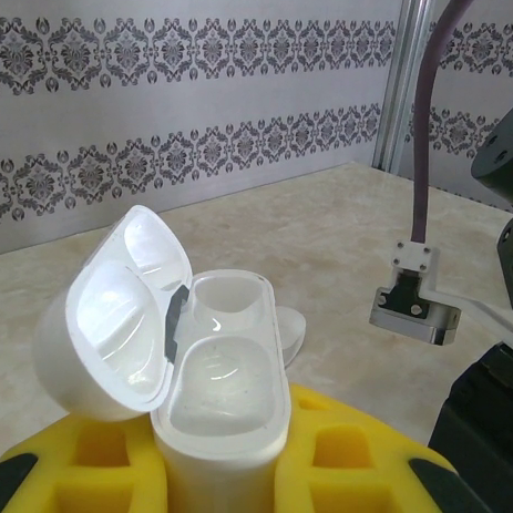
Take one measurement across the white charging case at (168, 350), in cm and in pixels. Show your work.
Real span ≈ 3.9 cm
Endpoints: (77, 276), (284, 443)
Span in pixels = sqrt((284 - 77)^2 + (443 - 276)^2) = 266 px
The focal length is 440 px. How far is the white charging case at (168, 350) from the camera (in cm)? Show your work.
Depth = focal length * real span / span in pixels = 440 * 3.9 / 266 = 6.5 cm
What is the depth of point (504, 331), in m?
0.204
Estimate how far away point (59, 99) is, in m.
0.467
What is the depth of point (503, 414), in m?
0.186
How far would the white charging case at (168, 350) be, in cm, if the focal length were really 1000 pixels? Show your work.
Depth = focal length * real span / span in pixels = 1000 * 3.9 / 266 = 14.7 cm
